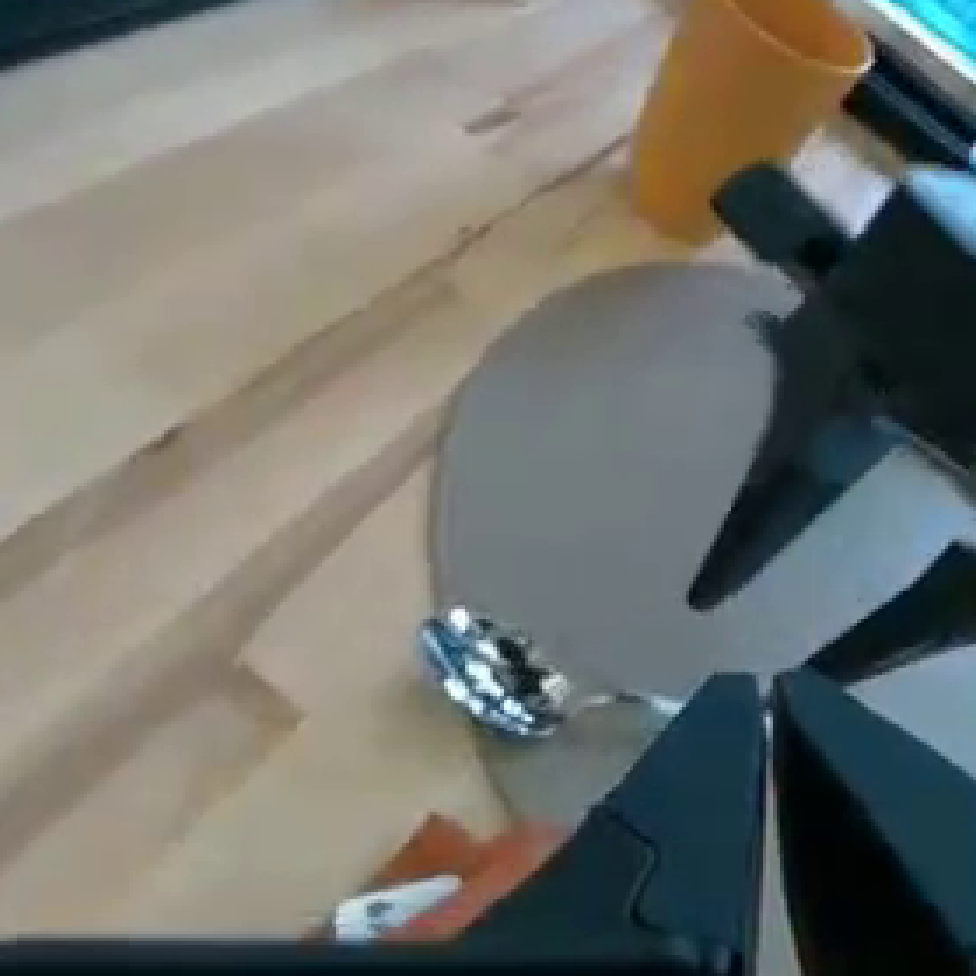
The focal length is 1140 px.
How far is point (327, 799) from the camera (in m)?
0.285
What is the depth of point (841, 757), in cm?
8.4
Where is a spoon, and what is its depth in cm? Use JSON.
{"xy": [519, 697], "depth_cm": 32.6}
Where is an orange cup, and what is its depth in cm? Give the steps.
Position in the image: (767, 54)
Opposite edges: (669, 54), (792, 152)
Apparent span = sqrt((792 - 669)^2 + (152 - 54)^2) = 157 px
True span ≈ 6.3 cm
Distance from the camera = focal length * true span / apparent span = 1140 * 6.3 / 157 = 45.7 cm
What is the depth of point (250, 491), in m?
0.328
